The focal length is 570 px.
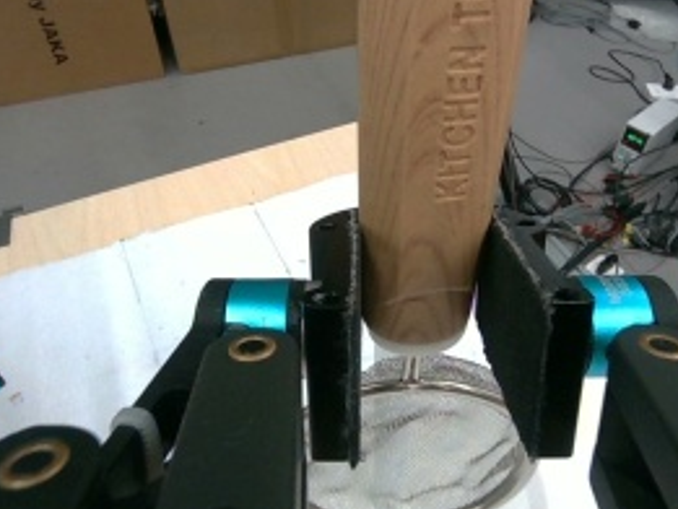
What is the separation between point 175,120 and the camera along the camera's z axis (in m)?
1.761

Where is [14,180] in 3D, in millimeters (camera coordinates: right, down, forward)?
(-891, -205, 1578)

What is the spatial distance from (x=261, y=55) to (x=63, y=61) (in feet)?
2.053

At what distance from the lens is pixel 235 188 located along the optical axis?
0.607 metres

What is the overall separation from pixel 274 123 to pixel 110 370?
139.2 centimetres

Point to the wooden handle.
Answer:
[442,120]

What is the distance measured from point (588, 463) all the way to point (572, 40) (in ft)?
6.874

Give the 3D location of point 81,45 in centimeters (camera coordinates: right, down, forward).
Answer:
(-79.0, -64.5, 174.5)

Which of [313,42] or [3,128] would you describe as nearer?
[3,128]

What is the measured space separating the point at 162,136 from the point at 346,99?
23.14 inches

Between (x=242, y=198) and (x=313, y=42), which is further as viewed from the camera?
(x=313, y=42)

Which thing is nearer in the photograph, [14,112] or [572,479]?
[572,479]

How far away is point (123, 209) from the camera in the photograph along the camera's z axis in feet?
1.937

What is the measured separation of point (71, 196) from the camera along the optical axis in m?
1.535

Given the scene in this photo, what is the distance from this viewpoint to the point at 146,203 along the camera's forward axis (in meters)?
0.595

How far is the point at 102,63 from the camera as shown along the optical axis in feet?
5.935

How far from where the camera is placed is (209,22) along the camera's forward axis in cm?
182.0

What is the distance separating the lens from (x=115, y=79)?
1.863m
